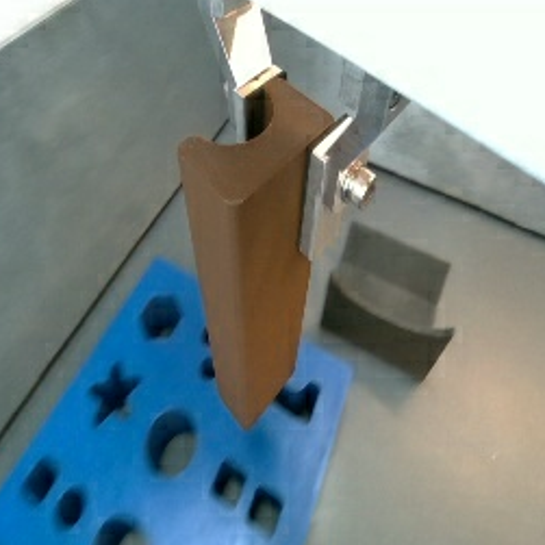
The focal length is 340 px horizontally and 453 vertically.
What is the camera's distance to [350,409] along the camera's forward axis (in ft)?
1.154

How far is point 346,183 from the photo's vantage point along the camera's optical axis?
12.1 cm

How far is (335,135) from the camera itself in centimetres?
12.1

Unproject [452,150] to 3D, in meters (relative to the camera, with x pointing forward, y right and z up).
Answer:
(0.481, 0.253, 0.128)

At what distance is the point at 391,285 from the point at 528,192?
0.715ft

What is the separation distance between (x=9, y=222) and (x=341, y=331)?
346mm

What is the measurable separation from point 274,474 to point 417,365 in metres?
0.177

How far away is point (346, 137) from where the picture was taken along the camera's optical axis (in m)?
0.118

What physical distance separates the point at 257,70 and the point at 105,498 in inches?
10.43

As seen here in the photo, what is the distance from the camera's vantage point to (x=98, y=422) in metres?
0.296

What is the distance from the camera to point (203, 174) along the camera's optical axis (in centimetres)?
11.3

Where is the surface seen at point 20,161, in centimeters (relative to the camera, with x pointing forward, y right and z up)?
(31.7, -24.1, 7.9)

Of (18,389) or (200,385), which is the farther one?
(18,389)

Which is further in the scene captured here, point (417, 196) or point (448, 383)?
point (417, 196)

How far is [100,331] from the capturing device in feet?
1.268

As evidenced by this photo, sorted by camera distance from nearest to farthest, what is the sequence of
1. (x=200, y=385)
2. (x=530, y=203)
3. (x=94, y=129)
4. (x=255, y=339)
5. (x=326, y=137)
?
(x=326, y=137), (x=255, y=339), (x=200, y=385), (x=94, y=129), (x=530, y=203)

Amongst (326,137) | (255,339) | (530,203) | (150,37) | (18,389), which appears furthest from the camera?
(530,203)

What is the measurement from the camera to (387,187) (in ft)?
1.662

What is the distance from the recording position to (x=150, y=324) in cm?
36.2

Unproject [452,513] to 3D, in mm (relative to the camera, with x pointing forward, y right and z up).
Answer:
(309, 164, -165)

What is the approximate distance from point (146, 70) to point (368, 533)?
457 millimetres

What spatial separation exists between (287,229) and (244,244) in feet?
0.081

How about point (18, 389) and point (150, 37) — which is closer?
point (18, 389)
